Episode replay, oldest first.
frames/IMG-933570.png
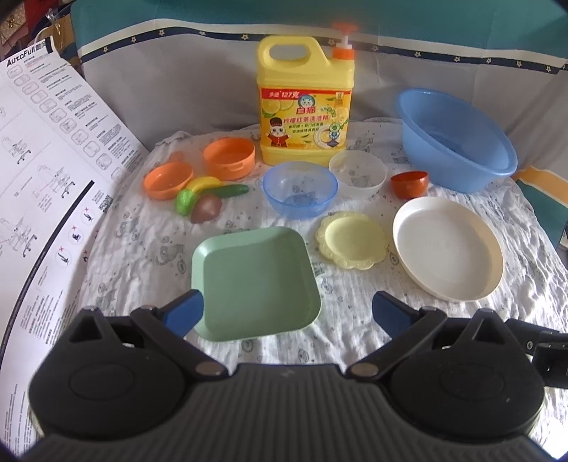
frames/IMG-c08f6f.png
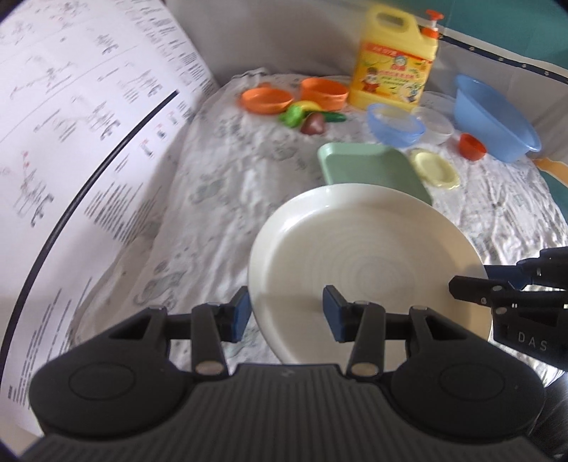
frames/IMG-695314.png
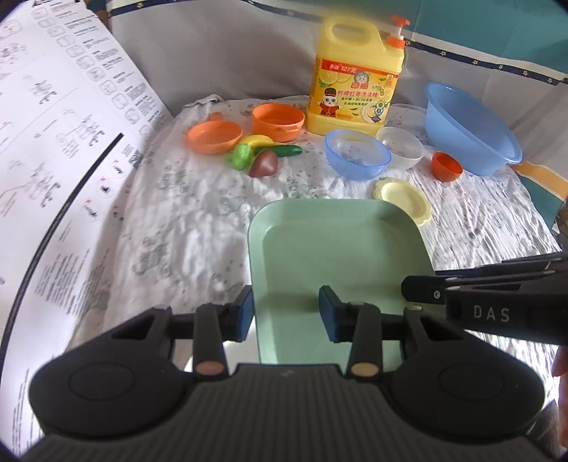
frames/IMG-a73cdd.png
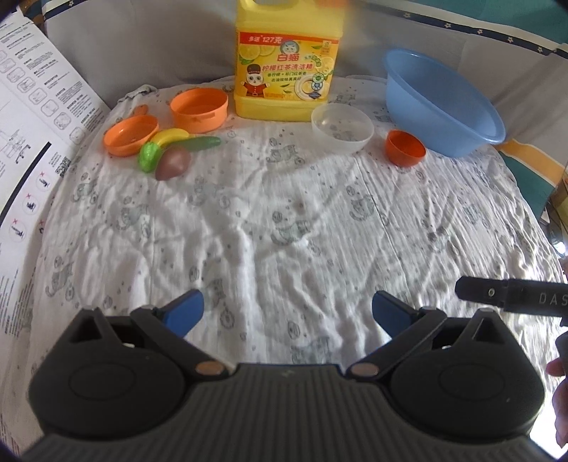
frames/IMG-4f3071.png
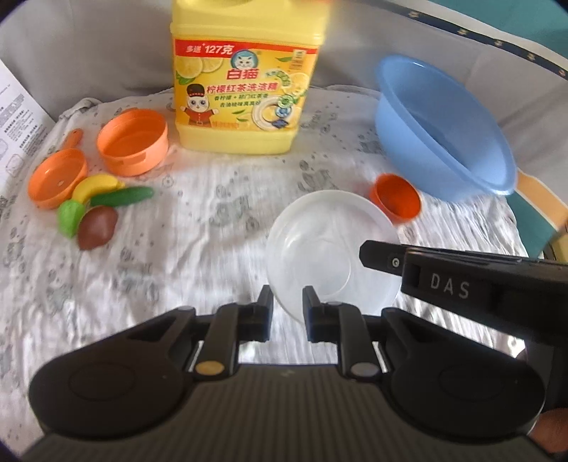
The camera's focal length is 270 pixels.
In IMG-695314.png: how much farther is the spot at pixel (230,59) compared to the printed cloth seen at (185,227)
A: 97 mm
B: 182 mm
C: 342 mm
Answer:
B: 182 mm
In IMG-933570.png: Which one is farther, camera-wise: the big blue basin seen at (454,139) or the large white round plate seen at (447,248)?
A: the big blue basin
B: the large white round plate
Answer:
A: the big blue basin
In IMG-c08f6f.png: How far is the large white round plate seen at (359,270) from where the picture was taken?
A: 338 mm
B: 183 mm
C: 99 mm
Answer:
B: 183 mm
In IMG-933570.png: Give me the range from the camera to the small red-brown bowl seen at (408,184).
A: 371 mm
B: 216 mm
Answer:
A: 371 mm
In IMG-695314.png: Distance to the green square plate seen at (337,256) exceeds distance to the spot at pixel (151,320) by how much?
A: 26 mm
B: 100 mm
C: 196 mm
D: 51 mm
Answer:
B: 100 mm
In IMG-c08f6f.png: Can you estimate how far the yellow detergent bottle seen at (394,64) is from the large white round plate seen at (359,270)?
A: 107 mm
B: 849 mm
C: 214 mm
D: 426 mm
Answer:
D: 426 mm
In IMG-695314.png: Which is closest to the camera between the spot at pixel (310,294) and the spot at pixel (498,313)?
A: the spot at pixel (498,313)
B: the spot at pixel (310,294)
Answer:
A: the spot at pixel (498,313)
